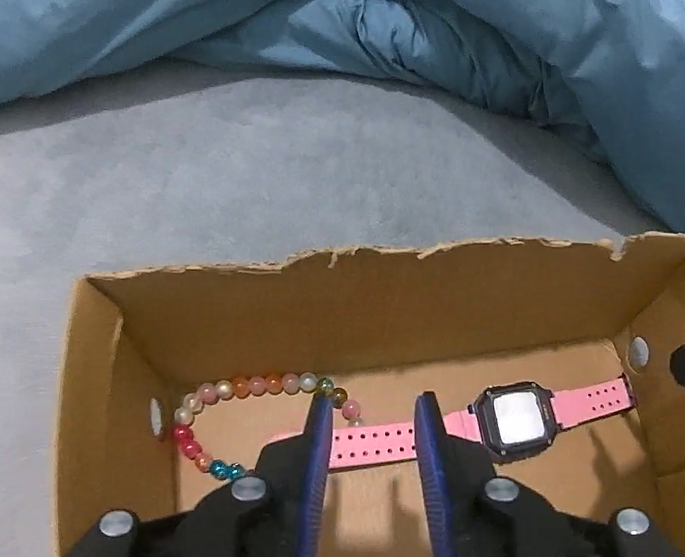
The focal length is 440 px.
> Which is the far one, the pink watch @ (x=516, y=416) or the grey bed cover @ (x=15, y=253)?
The grey bed cover
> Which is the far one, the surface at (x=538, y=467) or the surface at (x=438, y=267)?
The surface at (x=538, y=467)
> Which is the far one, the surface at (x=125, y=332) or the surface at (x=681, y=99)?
The surface at (x=681, y=99)
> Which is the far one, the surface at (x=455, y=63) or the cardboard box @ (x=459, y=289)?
The surface at (x=455, y=63)
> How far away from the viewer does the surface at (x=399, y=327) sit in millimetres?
195 millimetres
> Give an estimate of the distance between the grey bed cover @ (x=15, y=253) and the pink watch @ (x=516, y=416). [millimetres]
358 millimetres
